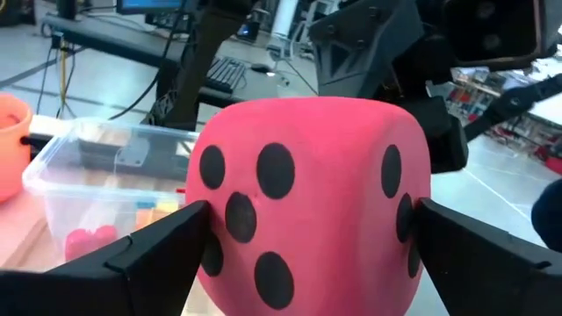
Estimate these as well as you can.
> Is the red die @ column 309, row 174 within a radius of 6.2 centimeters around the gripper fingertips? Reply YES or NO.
YES
